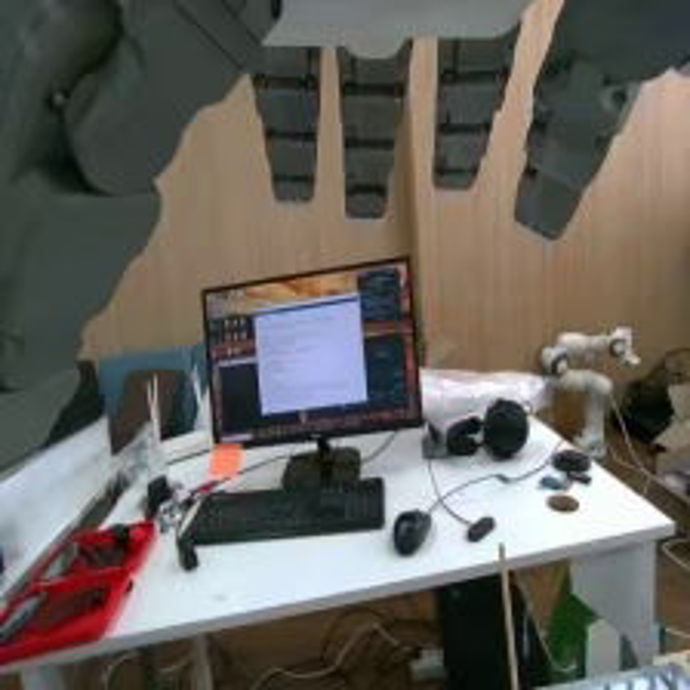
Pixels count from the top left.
depth of point (x=251, y=220): 256.2 centimetres
more distant of point (x=522, y=494) / point (x=358, y=377): point (x=358, y=377)
point (x=537, y=478) depth from viewpoint: 93.9 centimetres
point (x=365, y=611)/point (x=263, y=149) closer to camera: point (x=365, y=611)
depth to point (x=380, y=278): 104.5 centimetres
